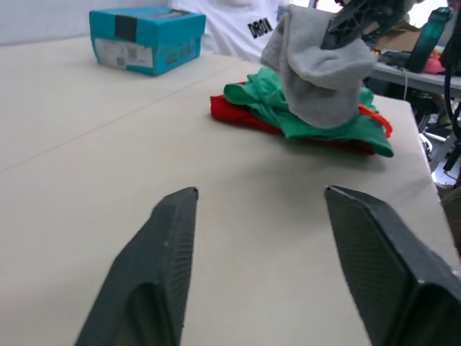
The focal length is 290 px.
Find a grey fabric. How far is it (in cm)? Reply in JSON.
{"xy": [320, 79], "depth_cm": 24.7}
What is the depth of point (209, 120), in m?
0.427
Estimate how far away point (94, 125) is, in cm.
36.1
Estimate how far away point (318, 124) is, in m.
0.290
